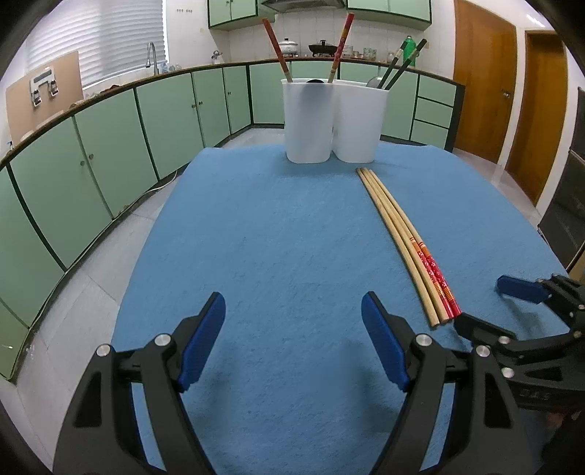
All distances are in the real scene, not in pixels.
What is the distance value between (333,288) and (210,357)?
0.324 feet

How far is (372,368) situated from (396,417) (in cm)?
3.7

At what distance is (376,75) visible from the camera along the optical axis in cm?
148.0

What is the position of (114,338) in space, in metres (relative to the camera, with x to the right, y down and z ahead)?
(-0.143, 0.080, 0.123)

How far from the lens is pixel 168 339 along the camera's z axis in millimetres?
68

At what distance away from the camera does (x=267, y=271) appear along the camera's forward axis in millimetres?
173

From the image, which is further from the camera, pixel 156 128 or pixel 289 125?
pixel 156 128

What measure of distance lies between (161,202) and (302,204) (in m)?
1.277

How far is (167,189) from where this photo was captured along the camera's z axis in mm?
1312

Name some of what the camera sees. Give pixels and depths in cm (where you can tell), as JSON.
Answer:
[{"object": "window blinds", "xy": [95, 40]}, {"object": "tall tap", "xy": [155, 67]}, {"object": "long counter", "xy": [226, 68], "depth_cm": 151.9}, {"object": "blue table", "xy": [278, 234], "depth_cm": 20.4}, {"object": "range hood", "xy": [303, 4]}]

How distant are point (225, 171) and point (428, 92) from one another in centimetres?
205.4

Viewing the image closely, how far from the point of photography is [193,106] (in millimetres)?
1328

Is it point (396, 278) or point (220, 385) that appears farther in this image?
point (396, 278)

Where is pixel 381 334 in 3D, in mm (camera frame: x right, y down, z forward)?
(37, 40, 85)

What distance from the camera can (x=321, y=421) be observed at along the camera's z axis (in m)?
0.093

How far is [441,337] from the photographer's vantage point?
0.398 ft

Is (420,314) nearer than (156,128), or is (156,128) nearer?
(420,314)

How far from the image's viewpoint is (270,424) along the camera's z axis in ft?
0.302
